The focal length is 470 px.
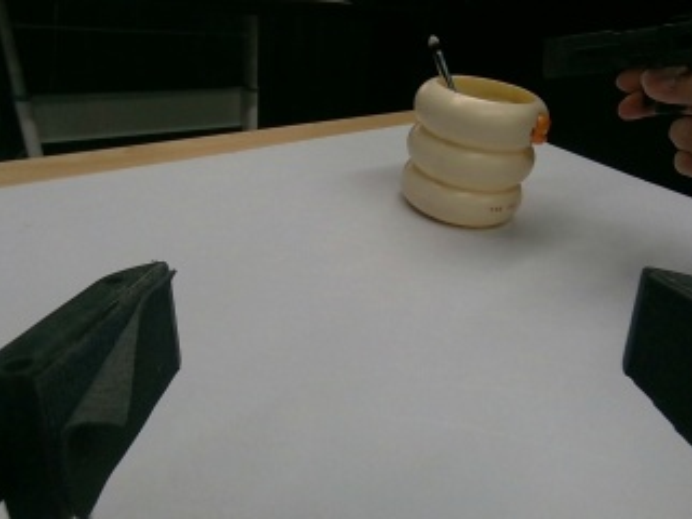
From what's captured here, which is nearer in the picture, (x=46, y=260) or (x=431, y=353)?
(x=431, y=353)

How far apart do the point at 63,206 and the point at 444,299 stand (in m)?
0.27

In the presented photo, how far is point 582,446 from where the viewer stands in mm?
212

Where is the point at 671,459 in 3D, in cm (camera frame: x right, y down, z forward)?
(15.0, 9.2, 21.2)

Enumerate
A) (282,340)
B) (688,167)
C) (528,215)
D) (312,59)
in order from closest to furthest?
(282,340) → (688,167) → (528,215) → (312,59)

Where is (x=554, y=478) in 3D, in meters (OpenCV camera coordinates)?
(0.089, 0.093, 0.197)

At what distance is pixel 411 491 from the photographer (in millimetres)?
184

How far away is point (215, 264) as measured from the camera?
0.30 meters

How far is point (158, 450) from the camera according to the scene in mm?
187

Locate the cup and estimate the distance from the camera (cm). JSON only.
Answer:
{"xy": [474, 152], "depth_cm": 34.1}

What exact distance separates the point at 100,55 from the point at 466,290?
1.57 metres

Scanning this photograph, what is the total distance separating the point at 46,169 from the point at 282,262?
267 mm

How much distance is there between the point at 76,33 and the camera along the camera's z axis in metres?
1.39

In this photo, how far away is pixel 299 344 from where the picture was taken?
0.25 m

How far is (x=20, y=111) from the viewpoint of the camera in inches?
53.90

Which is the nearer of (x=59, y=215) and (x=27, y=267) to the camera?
(x=27, y=267)

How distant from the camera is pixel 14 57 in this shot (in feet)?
4.27

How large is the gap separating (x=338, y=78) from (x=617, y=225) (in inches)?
72.77
